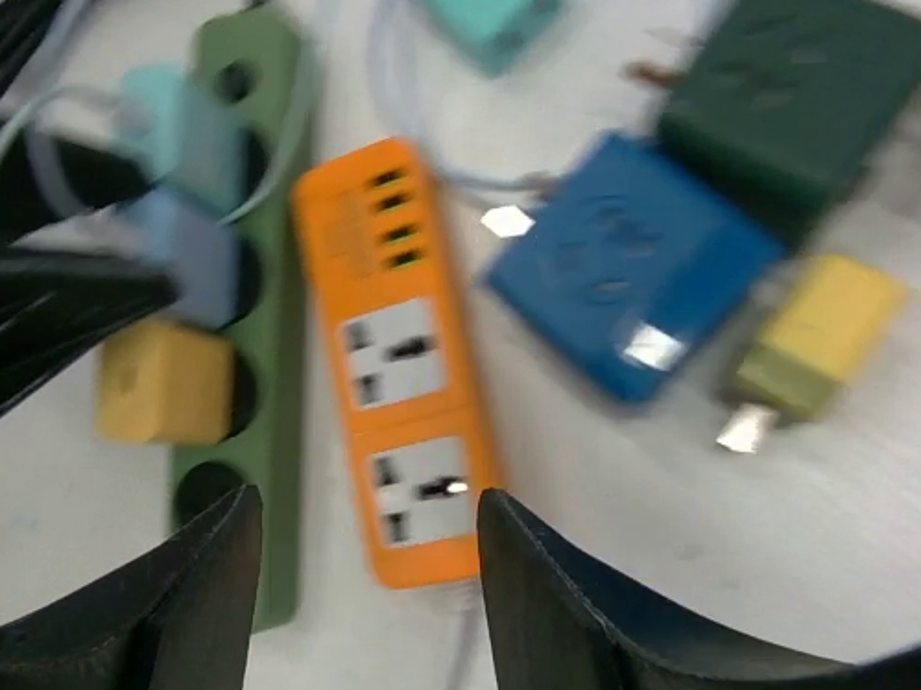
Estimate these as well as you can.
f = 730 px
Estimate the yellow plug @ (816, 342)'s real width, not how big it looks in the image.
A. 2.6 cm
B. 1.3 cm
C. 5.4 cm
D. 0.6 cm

A.

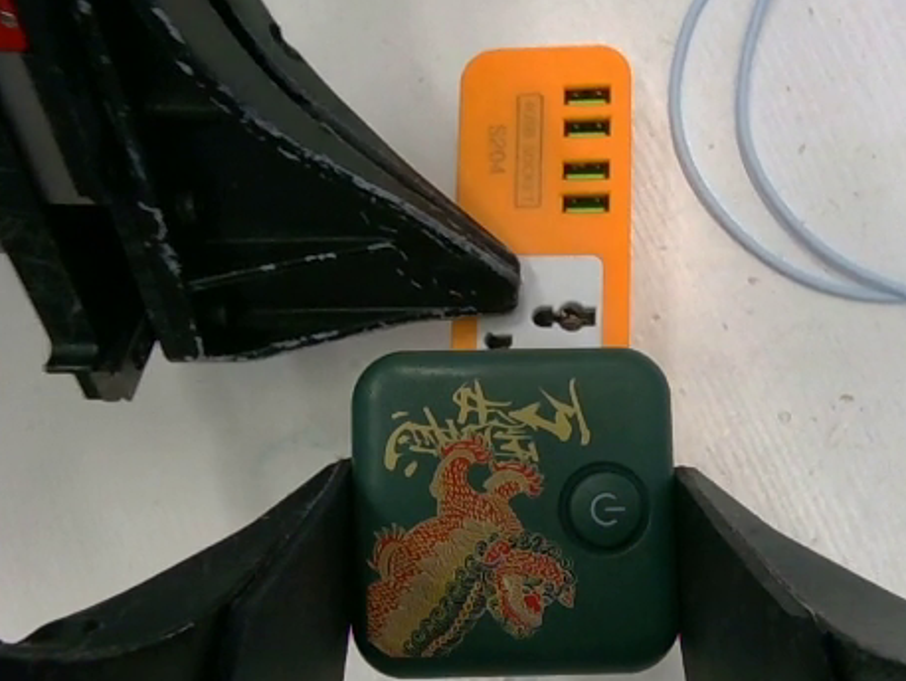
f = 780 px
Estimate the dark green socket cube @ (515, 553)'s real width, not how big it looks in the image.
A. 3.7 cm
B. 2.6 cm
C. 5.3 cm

C.

